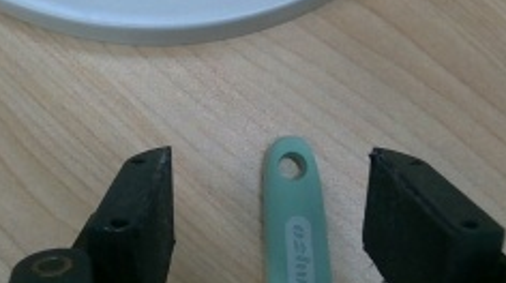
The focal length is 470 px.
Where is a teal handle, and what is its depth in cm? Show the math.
Location: (299, 279)
Edge pixels: (266, 278), (328, 272)
Span in pixels = √((328 − 266)² + (278 − 272)²) = 62 px
Actual span ≈ 1.7 cm
Depth = focal length × actual span / span in pixels = 470 × 1.7 / 62 = 12.9 cm
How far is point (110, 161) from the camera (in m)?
0.14
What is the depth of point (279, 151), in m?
0.13
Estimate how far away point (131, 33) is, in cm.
13.2
